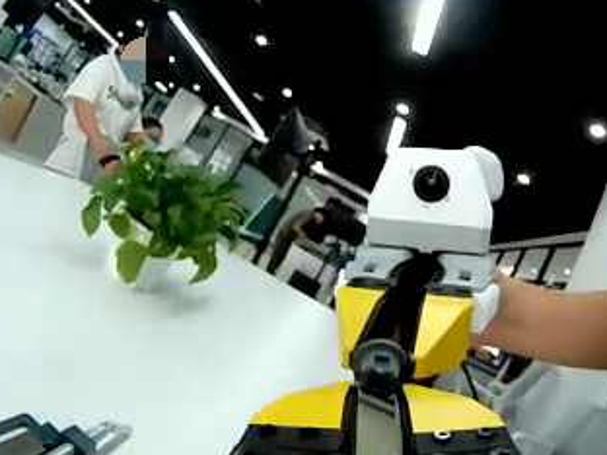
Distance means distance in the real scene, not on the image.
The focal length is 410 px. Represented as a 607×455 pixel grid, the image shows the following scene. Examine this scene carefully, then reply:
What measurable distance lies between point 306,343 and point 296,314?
0.31 metres

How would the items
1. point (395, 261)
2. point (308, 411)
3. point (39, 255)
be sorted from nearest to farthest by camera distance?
point (308, 411)
point (395, 261)
point (39, 255)

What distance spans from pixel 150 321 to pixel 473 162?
63.5 centimetres

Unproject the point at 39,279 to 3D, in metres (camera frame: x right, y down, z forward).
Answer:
(-0.429, 0.085, 0.564)

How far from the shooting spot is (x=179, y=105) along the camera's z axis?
5.56m

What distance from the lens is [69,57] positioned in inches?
203.11

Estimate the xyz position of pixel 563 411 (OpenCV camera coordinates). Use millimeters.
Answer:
(1456, 1105, 1878)

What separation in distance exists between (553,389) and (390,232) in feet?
8.29

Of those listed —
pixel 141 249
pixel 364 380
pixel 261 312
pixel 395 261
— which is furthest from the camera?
pixel 261 312

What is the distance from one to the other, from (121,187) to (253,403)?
472 millimetres

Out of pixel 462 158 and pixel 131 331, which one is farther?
pixel 131 331

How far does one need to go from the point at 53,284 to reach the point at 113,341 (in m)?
0.15

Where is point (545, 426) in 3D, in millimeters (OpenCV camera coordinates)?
(1372, 1211, 1922)

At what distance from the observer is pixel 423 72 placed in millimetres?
3579

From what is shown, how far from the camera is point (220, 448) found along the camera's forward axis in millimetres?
444

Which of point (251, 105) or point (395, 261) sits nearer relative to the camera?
point (395, 261)

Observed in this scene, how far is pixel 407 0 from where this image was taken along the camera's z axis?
9.162ft

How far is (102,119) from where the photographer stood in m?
1.50

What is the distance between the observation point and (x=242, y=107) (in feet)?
18.89

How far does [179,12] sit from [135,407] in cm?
555.3

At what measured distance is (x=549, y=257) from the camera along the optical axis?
4271mm

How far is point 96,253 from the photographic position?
0.84 m

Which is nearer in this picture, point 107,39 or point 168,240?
point 168,240
